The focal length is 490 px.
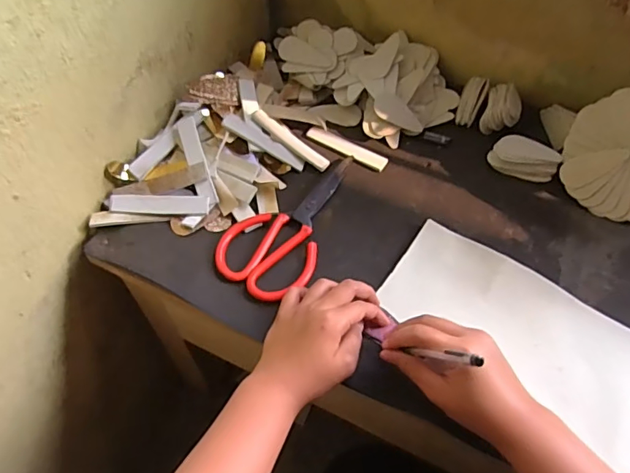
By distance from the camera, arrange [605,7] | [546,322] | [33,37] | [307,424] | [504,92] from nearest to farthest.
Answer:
[33,37] < [546,322] < [605,7] < [504,92] < [307,424]

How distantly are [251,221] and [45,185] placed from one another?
0.201m

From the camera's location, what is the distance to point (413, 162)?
59.3 centimetres

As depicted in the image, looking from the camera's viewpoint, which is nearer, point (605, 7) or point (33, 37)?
point (33, 37)

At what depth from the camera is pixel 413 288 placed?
49.0cm

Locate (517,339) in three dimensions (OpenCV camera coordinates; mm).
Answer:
(191, 97, 458)

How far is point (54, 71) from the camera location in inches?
16.57

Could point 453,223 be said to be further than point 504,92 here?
No

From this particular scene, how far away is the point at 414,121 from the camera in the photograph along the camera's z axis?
0.601 m

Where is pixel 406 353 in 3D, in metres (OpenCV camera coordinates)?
(0.077, 0.098, 0.407)

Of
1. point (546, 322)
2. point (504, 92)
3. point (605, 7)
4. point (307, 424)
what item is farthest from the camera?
point (307, 424)

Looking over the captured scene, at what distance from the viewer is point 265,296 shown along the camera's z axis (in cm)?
48.1

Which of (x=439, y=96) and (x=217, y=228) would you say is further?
(x=439, y=96)

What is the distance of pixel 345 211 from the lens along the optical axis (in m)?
0.549

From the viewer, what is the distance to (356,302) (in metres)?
0.446

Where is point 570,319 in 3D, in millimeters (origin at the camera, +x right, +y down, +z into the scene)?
(242, 79, 462)

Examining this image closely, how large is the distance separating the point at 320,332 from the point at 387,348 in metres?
0.059

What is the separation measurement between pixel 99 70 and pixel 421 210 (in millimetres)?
362

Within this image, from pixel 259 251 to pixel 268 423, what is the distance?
18.3cm

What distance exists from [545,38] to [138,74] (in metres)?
0.472

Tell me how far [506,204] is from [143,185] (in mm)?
412

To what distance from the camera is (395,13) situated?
25.44 inches

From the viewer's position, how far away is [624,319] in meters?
0.474
